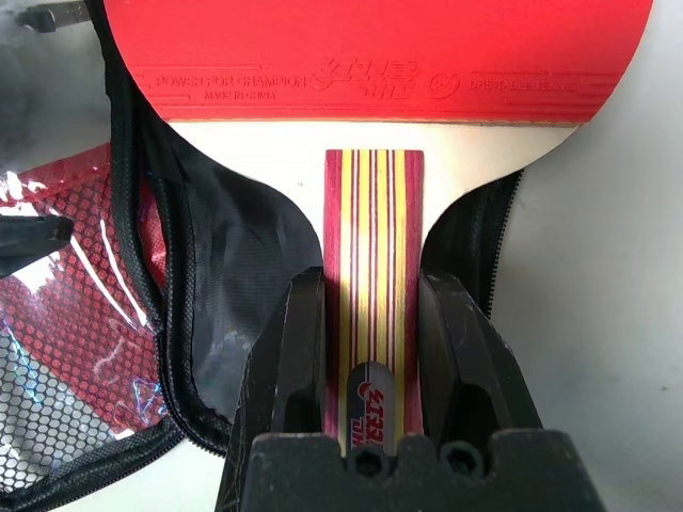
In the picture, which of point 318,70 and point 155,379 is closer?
point 318,70

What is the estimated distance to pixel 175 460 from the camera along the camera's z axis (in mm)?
176

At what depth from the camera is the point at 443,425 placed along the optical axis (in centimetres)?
8.4

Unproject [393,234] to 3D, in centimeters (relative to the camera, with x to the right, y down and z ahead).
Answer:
(1.5, -0.6, 10.8)

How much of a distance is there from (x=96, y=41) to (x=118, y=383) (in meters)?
0.150

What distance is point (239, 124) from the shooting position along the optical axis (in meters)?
0.112

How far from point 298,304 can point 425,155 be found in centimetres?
5.1

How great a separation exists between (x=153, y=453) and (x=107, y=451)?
2.2 centimetres

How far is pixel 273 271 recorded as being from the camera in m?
0.157

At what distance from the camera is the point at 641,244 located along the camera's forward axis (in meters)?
0.139

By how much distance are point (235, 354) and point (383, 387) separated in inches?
2.82

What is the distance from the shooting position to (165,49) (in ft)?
0.358

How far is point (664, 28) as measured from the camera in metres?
0.140

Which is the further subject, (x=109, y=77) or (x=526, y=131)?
(x=109, y=77)

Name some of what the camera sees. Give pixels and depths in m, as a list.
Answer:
- case (231, 276): 0.162 m
- paddle (372, 160): 0.109 m

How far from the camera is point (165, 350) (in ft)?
0.547

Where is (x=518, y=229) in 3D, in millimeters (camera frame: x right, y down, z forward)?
(65, -9, 149)
